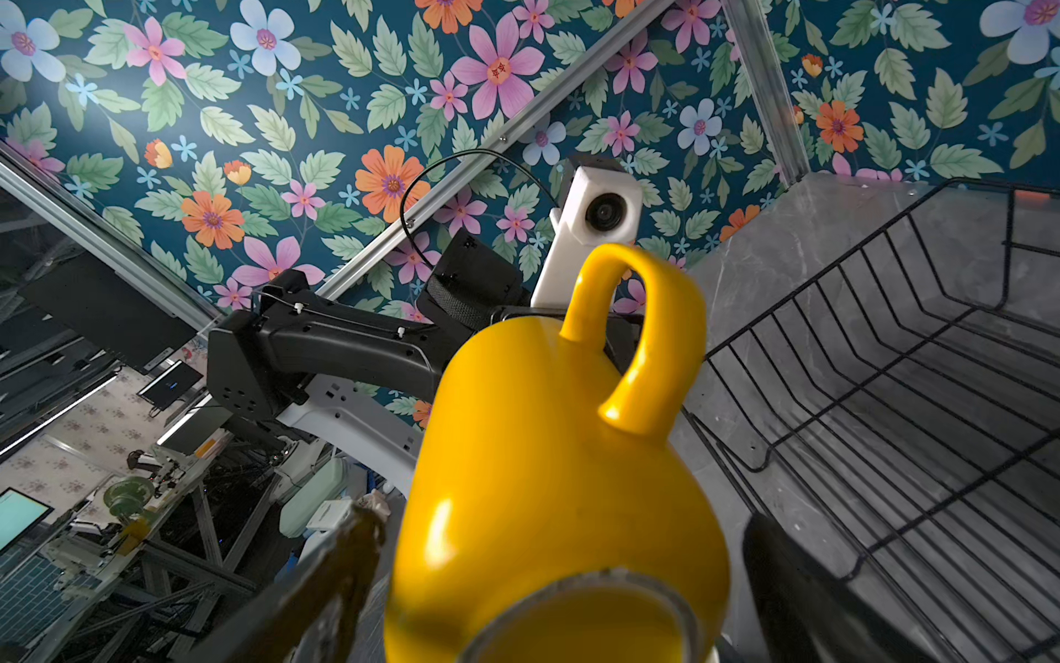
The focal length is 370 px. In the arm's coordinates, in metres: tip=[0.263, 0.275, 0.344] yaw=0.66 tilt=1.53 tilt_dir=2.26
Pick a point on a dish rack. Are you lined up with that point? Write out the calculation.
Dish rack: at (885, 394)
Where the gripper would land if it went straight down: (550, 531)
Gap right in the picture ≈ 0.195 m
Gap up in the picture ≈ 0.228 m
Picture right, in the arm's axes = (cos(yaw), sin(yaw)) = (cos(0.66), sin(0.66)) = (0.790, 0.613)
Picture up, in the arm's axes = (-sin(yaw), cos(yaw)) = (-0.613, 0.790)
Move = gap right * picture right + gap up * picture up = 0.195 * (0.790, 0.613) + 0.228 * (-0.613, 0.790) = (0.014, 0.300) m
Goal = tip + move = (0.263, 0.275) + (0.014, 0.300) = (0.277, 0.575) m
Length of the move = sqrt(0.014^2 + 0.300^2) = 0.300 m
Lined up (within 0.02 m)? 0.300 >= 0.02, so no
